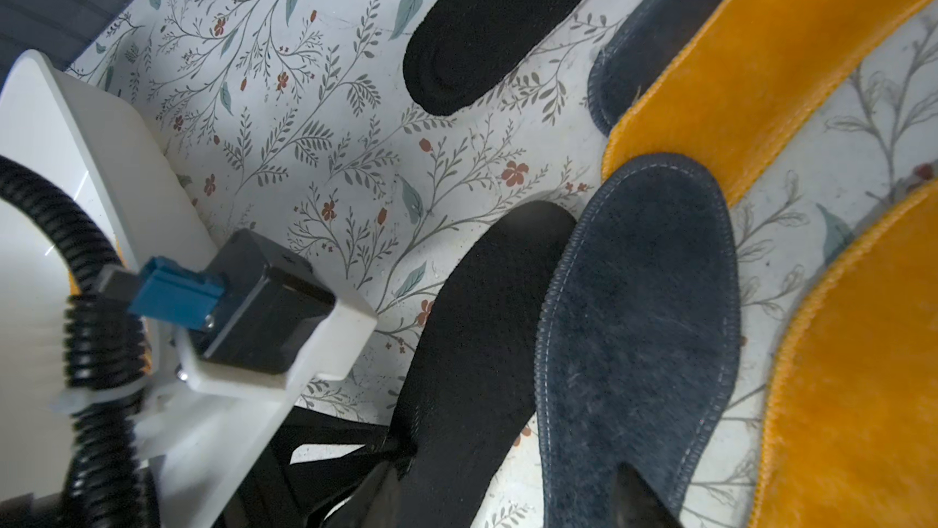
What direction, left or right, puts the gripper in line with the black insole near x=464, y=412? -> Left.
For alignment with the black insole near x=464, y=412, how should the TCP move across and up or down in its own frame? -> Left by 1.0 in, down by 2.3 in.
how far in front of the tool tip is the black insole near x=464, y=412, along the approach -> 3.1 in.
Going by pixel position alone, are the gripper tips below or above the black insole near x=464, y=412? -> Below.
